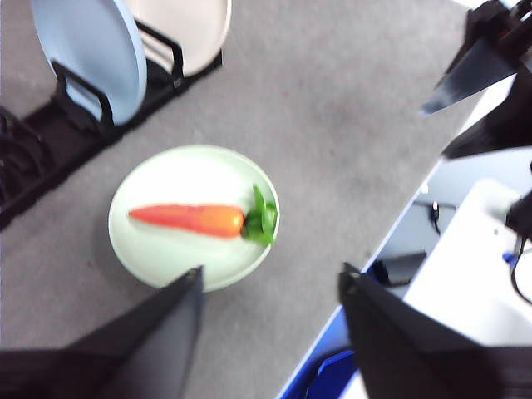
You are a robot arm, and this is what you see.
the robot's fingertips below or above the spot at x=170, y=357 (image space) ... above
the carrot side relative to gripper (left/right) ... left
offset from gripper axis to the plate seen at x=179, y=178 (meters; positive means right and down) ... -0.124, 0.077
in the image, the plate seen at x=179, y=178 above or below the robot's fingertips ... above
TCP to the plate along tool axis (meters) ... 0.365
